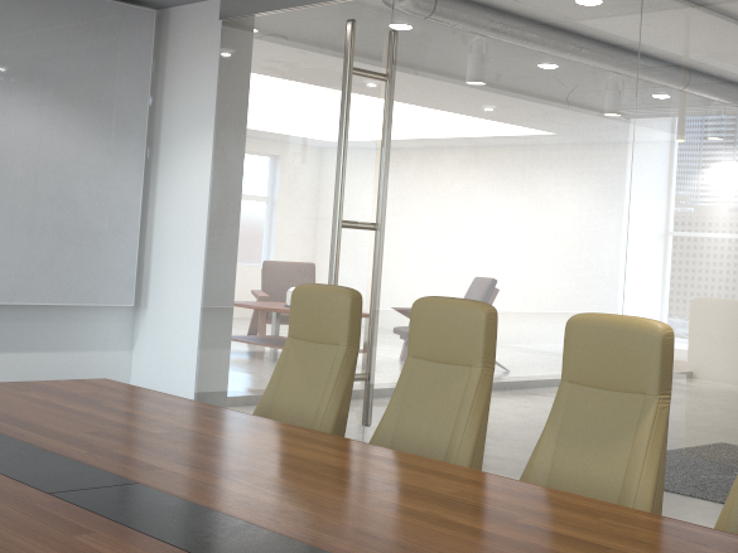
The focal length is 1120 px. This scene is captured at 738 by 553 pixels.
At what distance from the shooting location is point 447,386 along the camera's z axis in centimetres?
443

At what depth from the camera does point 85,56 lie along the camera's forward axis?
901cm

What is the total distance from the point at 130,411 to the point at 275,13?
4.67m

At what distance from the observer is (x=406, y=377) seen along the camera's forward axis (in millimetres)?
4596

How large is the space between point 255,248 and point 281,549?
235 inches

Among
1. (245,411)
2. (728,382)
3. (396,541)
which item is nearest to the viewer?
(396,541)

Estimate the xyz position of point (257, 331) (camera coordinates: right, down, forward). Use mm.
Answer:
(-811, 405, 8365)

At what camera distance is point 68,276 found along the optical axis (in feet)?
29.7

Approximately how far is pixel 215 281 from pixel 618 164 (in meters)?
3.84

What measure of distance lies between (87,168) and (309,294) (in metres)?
4.54

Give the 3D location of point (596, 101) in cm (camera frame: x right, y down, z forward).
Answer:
(126, -98, 613)

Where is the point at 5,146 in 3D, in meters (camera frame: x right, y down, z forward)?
(-2.73, -0.98, 8.64)

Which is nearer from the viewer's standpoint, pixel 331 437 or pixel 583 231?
pixel 331 437

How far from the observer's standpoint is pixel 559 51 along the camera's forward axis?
633 centimetres

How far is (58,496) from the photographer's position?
2947mm

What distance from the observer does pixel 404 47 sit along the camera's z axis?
7.30 m

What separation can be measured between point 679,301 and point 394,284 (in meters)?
2.15

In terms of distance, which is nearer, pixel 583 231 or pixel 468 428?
pixel 468 428

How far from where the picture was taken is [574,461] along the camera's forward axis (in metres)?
3.88

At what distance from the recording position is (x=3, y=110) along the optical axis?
28.2 feet

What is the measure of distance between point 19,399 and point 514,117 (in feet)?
10.9

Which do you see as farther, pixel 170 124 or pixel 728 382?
pixel 170 124

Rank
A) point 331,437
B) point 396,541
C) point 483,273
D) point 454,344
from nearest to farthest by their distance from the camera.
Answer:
1. point 396,541
2. point 331,437
3. point 454,344
4. point 483,273
